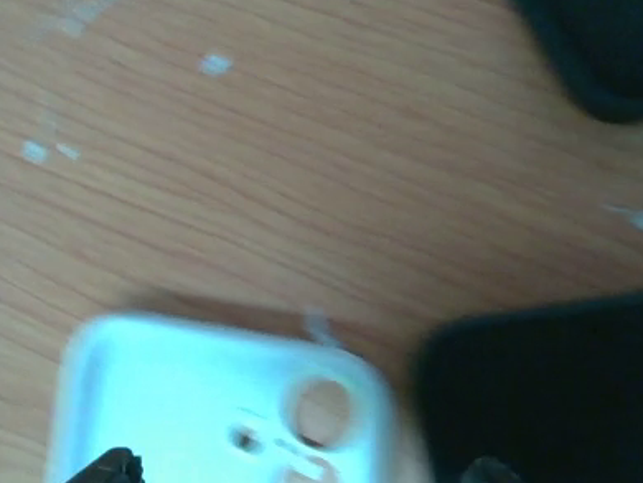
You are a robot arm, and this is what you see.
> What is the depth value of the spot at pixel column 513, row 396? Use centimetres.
Roughly 12.9 centimetres from the viewpoint.
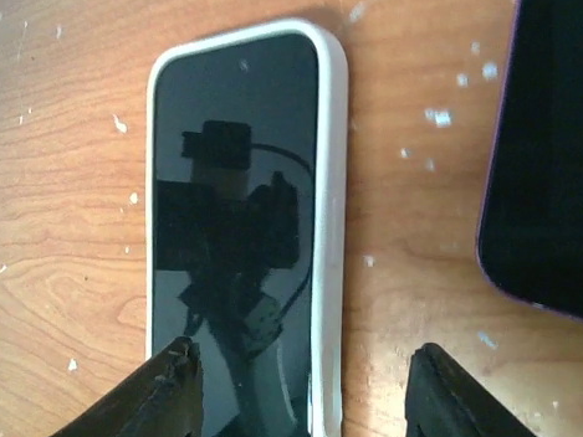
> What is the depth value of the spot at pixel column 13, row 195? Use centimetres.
Roughly 26.0 centimetres from the viewpoint.
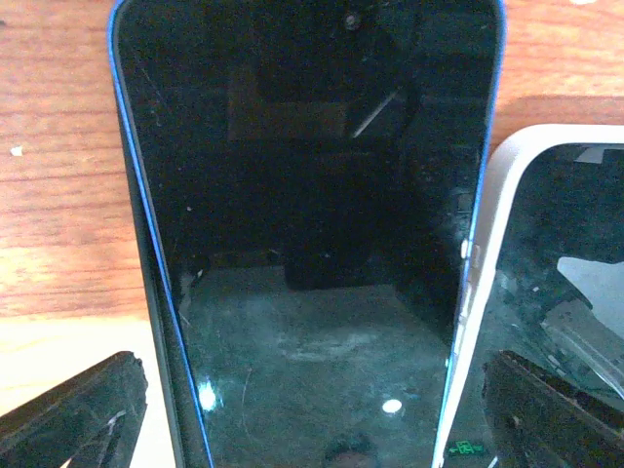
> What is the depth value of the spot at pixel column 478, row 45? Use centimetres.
Roughly 6.9 centimetres from the viewpoint.
